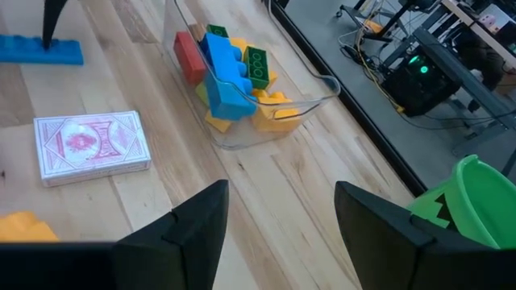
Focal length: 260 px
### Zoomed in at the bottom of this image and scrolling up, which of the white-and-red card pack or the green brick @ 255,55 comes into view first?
the white-and-red card pack

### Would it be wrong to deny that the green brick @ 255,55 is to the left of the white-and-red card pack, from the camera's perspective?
no

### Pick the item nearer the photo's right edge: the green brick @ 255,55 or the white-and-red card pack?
the green brick

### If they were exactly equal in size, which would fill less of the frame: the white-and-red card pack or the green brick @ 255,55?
the green brick

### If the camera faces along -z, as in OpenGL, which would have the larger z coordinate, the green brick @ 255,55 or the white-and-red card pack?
the white-and-red card pack

